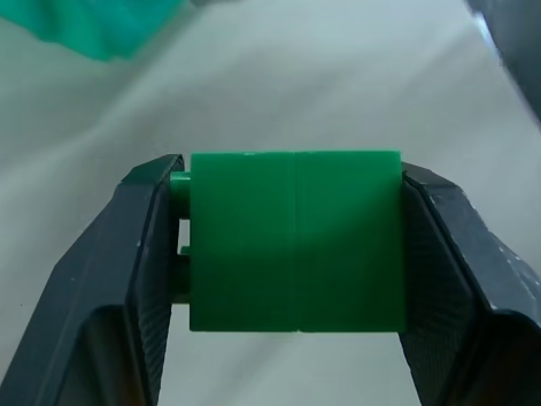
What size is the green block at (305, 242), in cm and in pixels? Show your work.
Physical size ≈ 3.9 cm
Edges: (191, 244), (402, 241)
Size in the image = √((402 - 191)² + (244 - 241)²) = 211 px
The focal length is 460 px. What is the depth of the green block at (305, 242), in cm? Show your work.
Depth = focal length · physical size / size in the image = 460 · 3.9 / 211 = 8.5 cm
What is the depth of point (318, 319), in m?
0.082
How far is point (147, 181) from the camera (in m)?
0.086
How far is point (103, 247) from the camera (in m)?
0.067
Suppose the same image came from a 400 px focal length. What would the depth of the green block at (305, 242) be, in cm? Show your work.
Depth = focal length · physical size / size in the image = 400 · 3.9 / 211 = 7.4 cm
